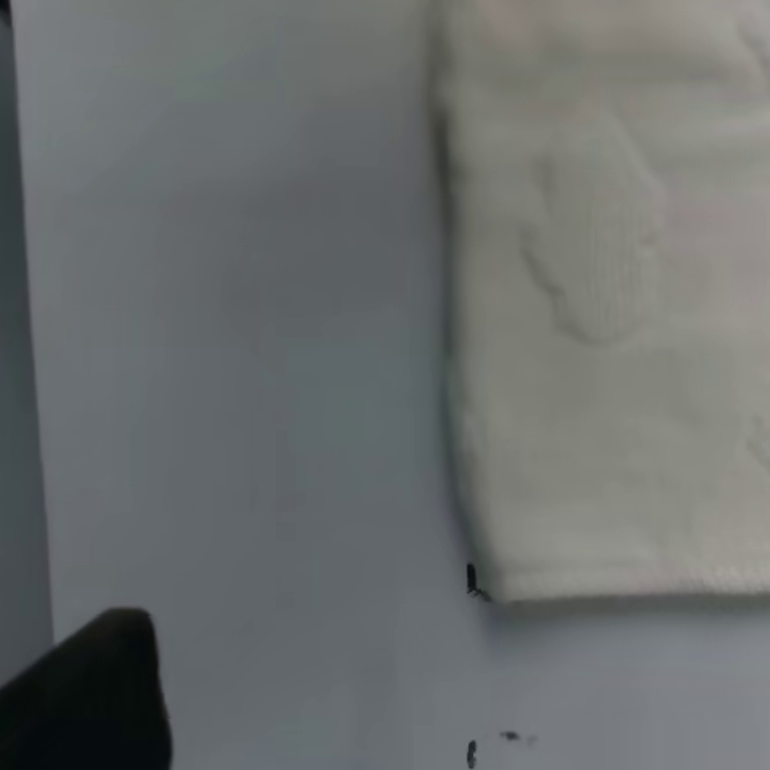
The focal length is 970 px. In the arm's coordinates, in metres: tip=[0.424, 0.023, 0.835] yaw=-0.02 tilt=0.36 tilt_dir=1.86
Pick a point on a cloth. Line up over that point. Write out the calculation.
Cloth: at (725, 201)
Spot straight below the gripper: (532, 500)
Error right in the image ≈ 0.042 m
Error up in the image ≈ 0.066 m
Image right, in the arm's axes = (cos(yaw), sin(yaw)) = (cos(-0.02), sin(-0.02)) = (1.000, -0.020)
Image up, in the arm's axes = (-sin(yaw), cos(yaw)) = (0.020, 1.000)
Move = error right × image right + error up × image up = 0.042 × (1.000, -0.020) + 0.066 × (0.020, 1.000) = (0.043, 0.065) m
New position = tip + move = (0.424, 0.023) + (0.043, 0.065) = (0.467, 0.088) m
Distance to move = √(0.043² + 0.065²) = 0.078 m
Lined up to begin with (within 0.02 m)? 0.078 ≥ 0.02, so no
